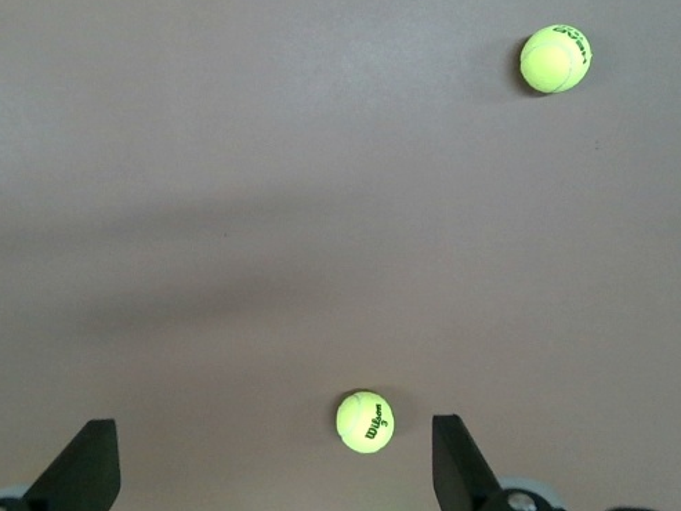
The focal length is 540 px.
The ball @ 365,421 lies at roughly 62 cm from the camera.
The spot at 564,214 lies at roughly 63 cm from the camera.
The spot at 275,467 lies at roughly 70 cm from the camera.
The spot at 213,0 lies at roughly 55 cm from the camera.
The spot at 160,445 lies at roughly 68 cm from the camera.
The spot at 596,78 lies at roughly 59 cm from the camera.
